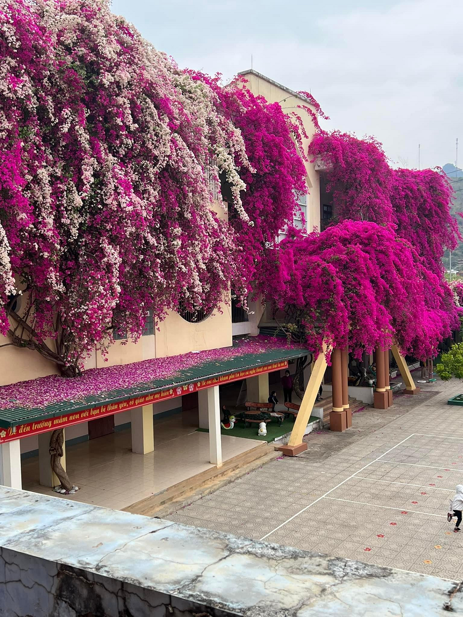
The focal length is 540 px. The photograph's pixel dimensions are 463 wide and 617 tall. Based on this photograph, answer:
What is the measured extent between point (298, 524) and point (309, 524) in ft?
0.65

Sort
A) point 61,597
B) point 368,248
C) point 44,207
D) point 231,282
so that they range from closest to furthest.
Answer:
point 61,597
point 44,207
point 231,282
point 368,248

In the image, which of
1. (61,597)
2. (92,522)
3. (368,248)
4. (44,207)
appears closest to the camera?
(61,597)

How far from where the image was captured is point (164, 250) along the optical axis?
11273mm

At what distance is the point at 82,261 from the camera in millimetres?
9703

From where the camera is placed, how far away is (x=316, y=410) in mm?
18594

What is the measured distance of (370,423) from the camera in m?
19.0

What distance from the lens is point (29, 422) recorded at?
8.14 m

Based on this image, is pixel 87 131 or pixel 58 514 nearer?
pixel 58 514

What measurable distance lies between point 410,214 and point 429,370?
27.9 feet

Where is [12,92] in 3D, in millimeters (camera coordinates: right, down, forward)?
(-3507, -3460, 8609)

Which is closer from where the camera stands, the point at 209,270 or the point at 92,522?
the point at 92,522

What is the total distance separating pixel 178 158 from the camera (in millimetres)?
11195

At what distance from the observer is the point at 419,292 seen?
20125 millimetres

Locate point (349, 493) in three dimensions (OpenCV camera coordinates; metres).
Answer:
(2.65, 4.14, 12.04)

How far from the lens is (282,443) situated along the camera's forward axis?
1578 cm

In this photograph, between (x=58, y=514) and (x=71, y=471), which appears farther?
(x=71, y=471)

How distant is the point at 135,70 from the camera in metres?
10.4

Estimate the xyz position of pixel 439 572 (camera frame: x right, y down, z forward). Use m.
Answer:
(3.20, 4.05, 8.27)

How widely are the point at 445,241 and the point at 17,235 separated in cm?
2421

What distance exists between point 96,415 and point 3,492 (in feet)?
20.6

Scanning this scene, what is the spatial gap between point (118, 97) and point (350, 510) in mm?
9234

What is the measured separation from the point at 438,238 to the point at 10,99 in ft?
76.8
